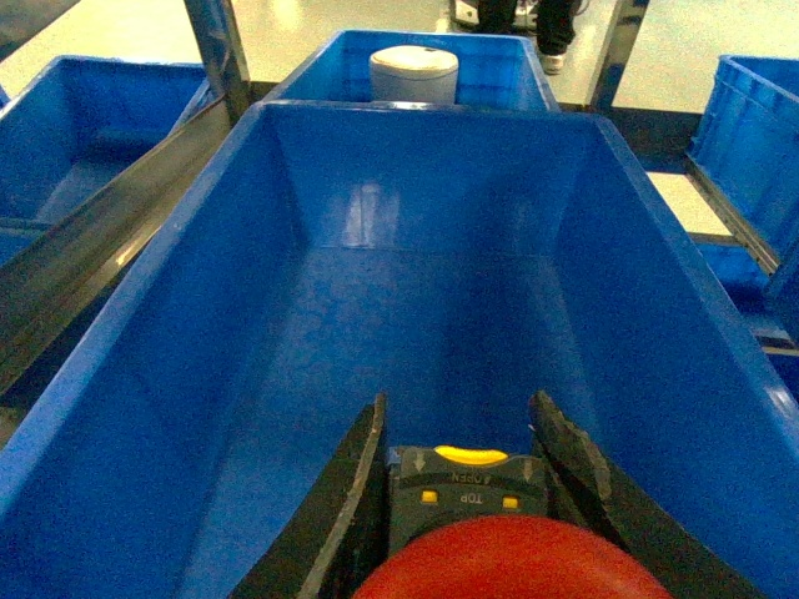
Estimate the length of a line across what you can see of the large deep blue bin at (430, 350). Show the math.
Real size ≈ 34.9 cm
Endpoints: (76, 350), (759, 350)
Apparent size = 759 − 76 = 683 px
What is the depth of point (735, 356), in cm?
26.4
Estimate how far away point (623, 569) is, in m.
0.07
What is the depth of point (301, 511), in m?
0.07
